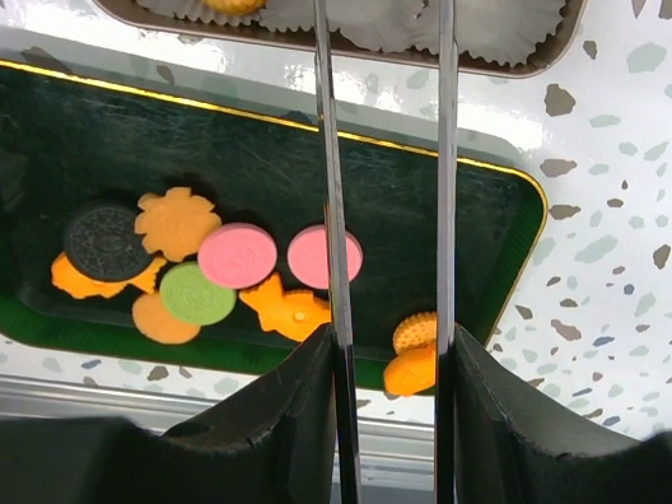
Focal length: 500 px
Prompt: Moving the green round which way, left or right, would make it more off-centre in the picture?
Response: Left

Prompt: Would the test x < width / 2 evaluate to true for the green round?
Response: Yes

